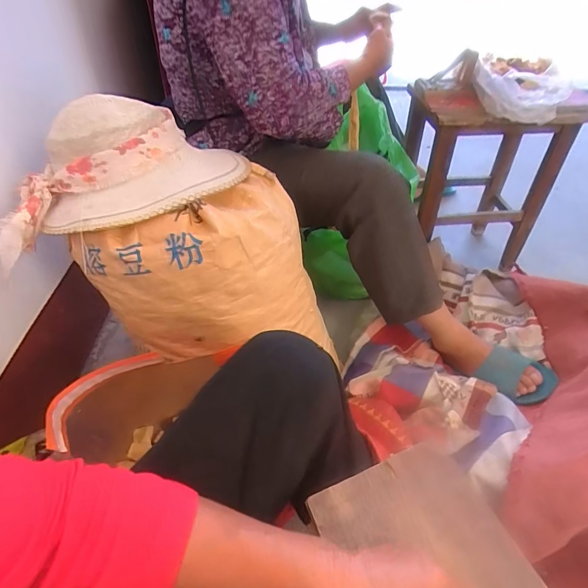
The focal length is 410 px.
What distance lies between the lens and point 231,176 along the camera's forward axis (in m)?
0.57

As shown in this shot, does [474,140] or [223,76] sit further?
[474,140]

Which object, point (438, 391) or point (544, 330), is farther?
point (544, 330)

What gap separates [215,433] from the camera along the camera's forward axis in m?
0.35

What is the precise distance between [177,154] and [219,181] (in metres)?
0.07

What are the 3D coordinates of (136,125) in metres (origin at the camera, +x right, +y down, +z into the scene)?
(-0.207, -0.222, 0.534)

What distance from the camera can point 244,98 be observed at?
0.65 m

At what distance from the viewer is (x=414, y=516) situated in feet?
1.28

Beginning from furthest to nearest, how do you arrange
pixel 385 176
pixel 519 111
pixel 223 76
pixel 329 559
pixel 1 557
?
pixel 519 111
pixel 223 76
pixel 385 176
pixel 329 559
pixel 1 557

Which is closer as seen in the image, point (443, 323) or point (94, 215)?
point (94, 215)

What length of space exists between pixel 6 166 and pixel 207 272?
0.35 meters

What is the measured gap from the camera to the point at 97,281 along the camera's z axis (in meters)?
0.57

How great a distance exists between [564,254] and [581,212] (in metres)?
0.20

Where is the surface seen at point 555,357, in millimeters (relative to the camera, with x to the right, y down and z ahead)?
(491, 119, 760)

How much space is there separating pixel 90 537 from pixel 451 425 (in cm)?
53.5

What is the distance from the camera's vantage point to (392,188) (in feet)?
2.03

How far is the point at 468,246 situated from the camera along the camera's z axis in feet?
4.09

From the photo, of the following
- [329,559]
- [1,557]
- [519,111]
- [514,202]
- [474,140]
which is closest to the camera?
[1,557]

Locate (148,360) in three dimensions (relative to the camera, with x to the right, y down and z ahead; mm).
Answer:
(-194, 89, 552)

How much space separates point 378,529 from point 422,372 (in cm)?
39.3

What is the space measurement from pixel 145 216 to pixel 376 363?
0.53m

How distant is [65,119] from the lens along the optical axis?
51.3cm

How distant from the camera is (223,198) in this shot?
54.9 cm
